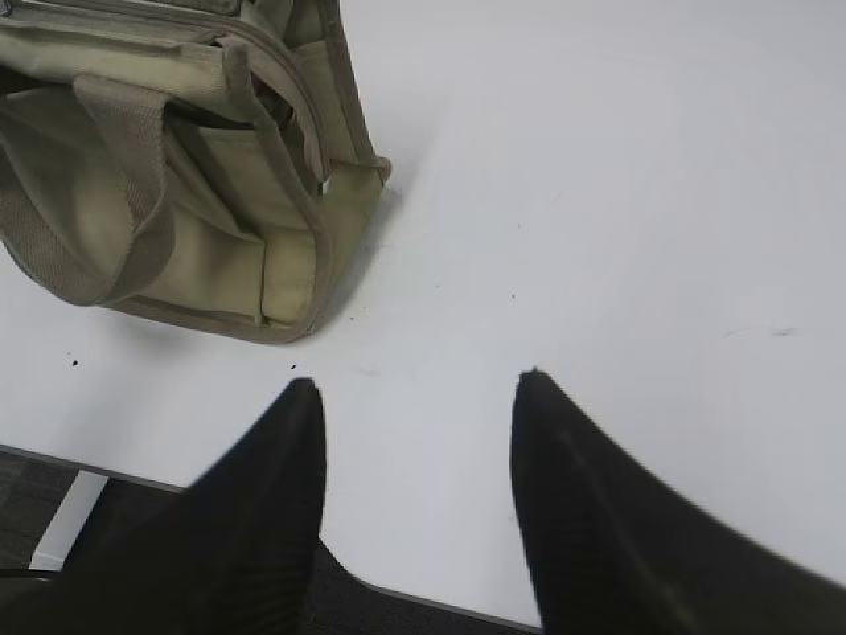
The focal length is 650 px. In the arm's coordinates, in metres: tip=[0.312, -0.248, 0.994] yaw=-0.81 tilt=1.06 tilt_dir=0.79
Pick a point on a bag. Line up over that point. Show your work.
Bag: pixel (192, 175)
Where the gripper would land: (434, 634)
Error right in the picture ≈ -0.108 m
Error up in the picture ≈ 0.179 m
Picture right, in the arm's axes = (cos(yaw), sin(yaw)) = (cos(-0.81), sin(-0.81)) = (0.689, -0.724)
Picture up, in the arm's axes = (-sin(yaw), cos(yaw)) = (0.724, 0.689)
Move = error right × picture right + error up × picture up = -0.108 × (0.689, -0.724) + 0.179 × (0.724, 0.689) = (0.055, 0.202) m
New position = tip + move = (0.312, -0.248) + (0.055, 0.202) = (0.367, -0.046) m
Distance to move = √(0.055² + 0.202²) = 0.209 m
Lined up before the move (within 0.02 m)? 0.209 ≥ 0.02, so no
